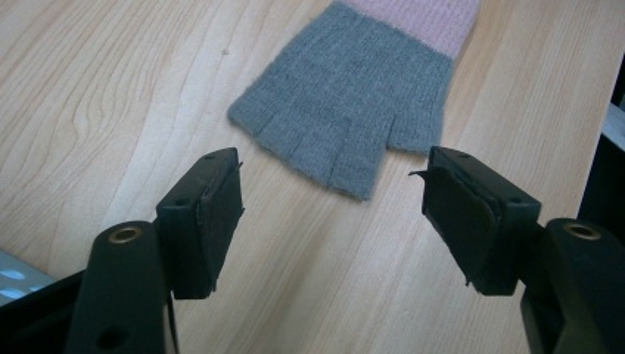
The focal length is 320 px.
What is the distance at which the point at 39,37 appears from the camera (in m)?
0.19

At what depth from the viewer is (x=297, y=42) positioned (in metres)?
0.20

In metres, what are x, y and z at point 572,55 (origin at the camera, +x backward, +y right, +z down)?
(-0.218, 0.178, -0.084)

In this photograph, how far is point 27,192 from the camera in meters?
0.17

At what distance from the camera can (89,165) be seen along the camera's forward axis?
0.17m

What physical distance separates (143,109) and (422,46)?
17.7cm

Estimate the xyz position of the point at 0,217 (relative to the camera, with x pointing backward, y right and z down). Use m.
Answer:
(-0.162, -0.159, 0.020)

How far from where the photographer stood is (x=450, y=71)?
0.21m

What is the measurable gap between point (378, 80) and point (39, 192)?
7.83 inches

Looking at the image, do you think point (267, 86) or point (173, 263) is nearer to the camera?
point (173, 263)

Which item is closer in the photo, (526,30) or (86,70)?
(86,70)

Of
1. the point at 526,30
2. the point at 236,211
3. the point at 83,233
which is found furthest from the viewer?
the point at 526,30

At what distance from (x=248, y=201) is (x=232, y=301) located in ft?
0.17

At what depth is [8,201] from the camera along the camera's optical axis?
0.538 ft

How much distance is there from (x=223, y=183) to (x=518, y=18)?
242 mm

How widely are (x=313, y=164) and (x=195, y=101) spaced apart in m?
0.08

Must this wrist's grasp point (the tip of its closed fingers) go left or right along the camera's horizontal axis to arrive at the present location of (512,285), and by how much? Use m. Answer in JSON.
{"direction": "right", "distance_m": 0.044}

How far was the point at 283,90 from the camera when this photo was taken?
19.0cm

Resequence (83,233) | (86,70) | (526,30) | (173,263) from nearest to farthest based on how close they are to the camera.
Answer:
(173,263) < (83,233) < (86,70) < (526,30)

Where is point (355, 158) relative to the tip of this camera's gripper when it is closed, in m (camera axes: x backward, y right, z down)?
(-0.076, 0.020, -0.006)

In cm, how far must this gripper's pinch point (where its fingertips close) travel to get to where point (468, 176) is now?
4.3

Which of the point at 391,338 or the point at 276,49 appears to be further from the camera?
the point at 276,49

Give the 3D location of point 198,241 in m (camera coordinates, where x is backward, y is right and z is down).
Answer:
(-0.074, -0.027, 0.015)

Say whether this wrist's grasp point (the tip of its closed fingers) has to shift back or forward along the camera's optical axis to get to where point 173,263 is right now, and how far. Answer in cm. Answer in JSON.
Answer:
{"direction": "back", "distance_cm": 3.2}

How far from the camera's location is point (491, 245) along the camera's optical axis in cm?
7.4

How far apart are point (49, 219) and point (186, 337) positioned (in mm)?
93

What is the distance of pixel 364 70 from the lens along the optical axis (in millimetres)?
199
